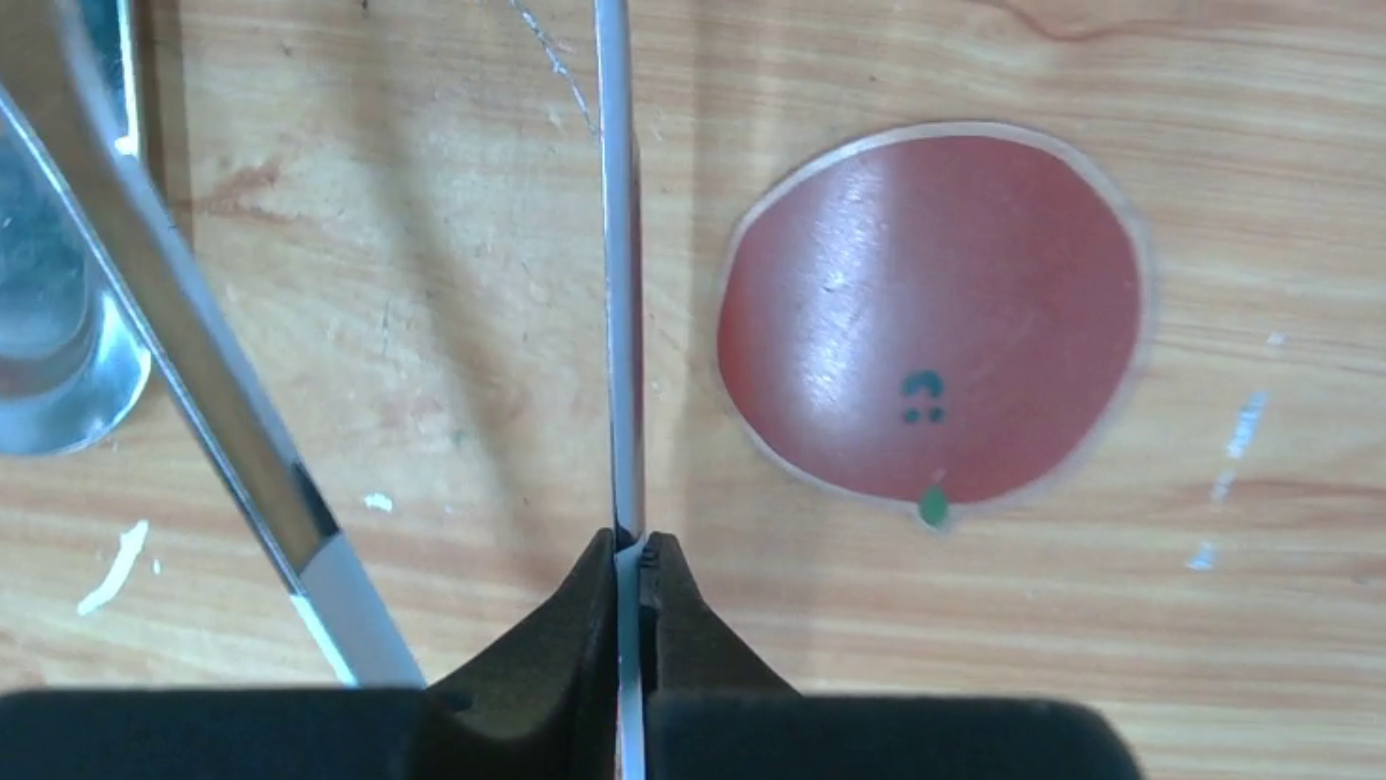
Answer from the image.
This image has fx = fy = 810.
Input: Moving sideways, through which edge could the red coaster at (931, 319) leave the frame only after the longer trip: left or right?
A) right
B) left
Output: B
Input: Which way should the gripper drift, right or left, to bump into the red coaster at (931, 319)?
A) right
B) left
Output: A
